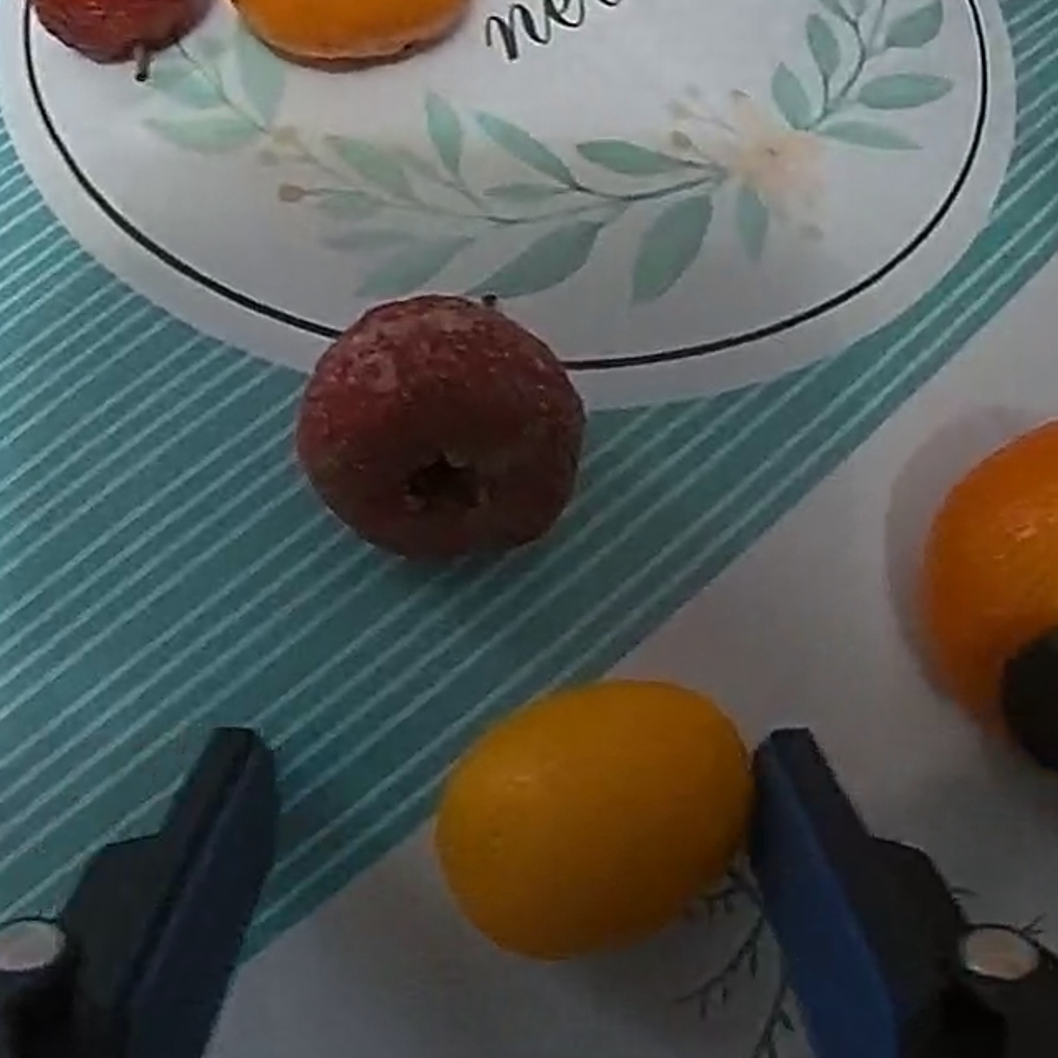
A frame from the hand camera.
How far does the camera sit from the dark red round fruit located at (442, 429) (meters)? The depth is 0.113 meters.
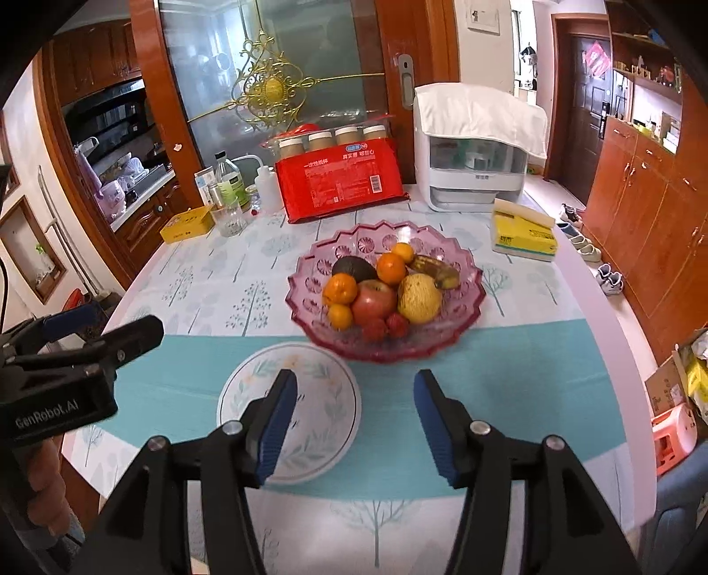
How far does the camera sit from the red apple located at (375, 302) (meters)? The depth is 0.360 meters.
